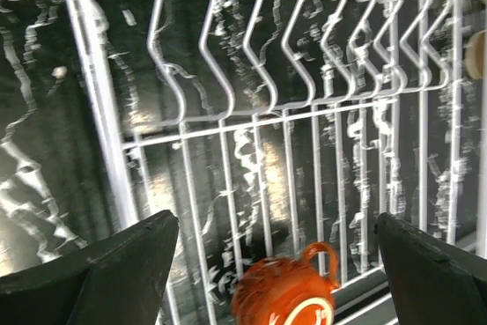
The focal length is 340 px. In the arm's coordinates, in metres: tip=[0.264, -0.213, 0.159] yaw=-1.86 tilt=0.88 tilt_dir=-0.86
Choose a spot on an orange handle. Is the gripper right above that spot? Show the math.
Orange handle: at (318, 247)
Where the gripper would land: (177, 172)
Gap right in the picture ≈ 0.121 m
Gap up in the picture ≈ -0.078 m
Picture right, in the arm's axes = (cos(yaw), sin(yaw)) = (cos(-1.86), sin(-1.86)) = (-0.285, -0.958)
Picture up, in the arm's axes = (-sin(yaw), cos(yaw)) = (0.958, -0.285)
Move = gap right × picture right + gap up × picture up = 0.121 × (-0.285, -0.958) + (-0.078) × (0.958, -0.285) = (-0.109, -0.094) m
Goal = tip + move = (0.264, -0.213) + (-0.109, -0.094) = (0.155, -0.307) m
Distance to move = √((-0.109)² + (-0.094)²) = 0.144 m
Lined up (within 0.02 m)? 0.144 ≥ 0.02, so no
